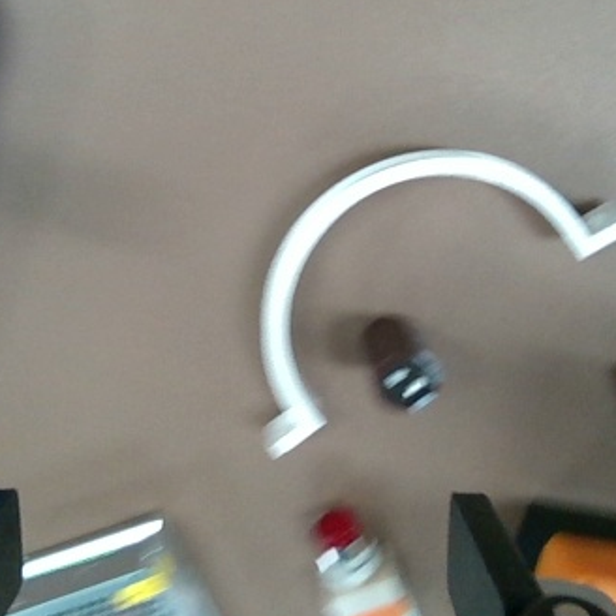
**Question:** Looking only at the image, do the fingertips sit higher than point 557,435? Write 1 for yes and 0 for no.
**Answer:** 0

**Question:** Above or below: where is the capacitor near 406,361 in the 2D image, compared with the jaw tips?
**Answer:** above

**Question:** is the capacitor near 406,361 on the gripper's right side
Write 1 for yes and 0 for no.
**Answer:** 1

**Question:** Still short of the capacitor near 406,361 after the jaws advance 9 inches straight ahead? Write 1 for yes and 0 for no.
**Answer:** 0

